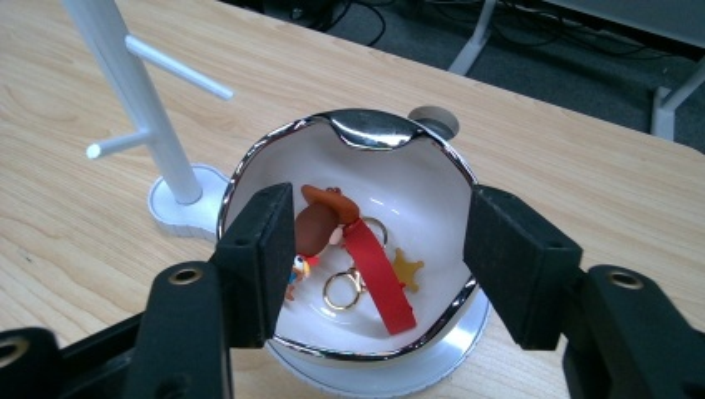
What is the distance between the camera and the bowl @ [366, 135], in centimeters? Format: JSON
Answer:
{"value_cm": 17.0}
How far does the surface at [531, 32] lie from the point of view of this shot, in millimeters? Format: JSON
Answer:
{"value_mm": 1626}
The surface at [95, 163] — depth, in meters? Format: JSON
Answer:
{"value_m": 0.302}
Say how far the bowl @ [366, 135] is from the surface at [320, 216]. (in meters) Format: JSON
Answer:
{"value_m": 0.069}
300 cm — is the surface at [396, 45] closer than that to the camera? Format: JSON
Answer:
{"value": true}
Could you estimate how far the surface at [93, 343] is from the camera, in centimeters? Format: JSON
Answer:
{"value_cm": 6.2}
